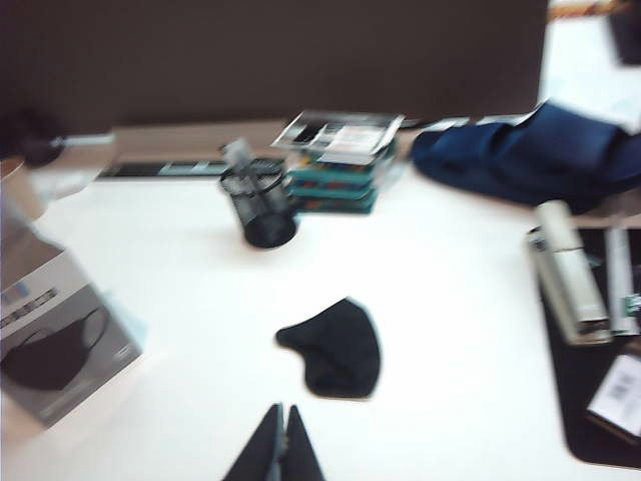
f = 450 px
Question: What's the distance from my viewpoint to the surface at (558, 94)? Measure in centimetres.
Answer: 81.1 cm.

Question: What's the distance from my viewpoint to the surface at (70, 57)? Measure in centimetres.
Answer: 83.7 cm.

Question: What's the distance from my viewpoint to the surface at (546, 87)? Measure in centimetres.
Answer: 83.7 cm.

Question: What's the distance from my viewpoint to the surface at (124, 395)? Measure in centimetres.
Answer: 49.1 cm.

Question: What's the distance from my viewpoint to the surface at (263, 39)? Measure in centimetres.
Answer: 73.5 cm.

Question: What's the distance from my viewpoint to the surface at (104, 421)? Measure in centimetres.
Answer: 47.1 cm.

Question: Estimate how far from the lens the surface at (131, 37) is. Measure in centimetres.
Answer: 78.3 cm.

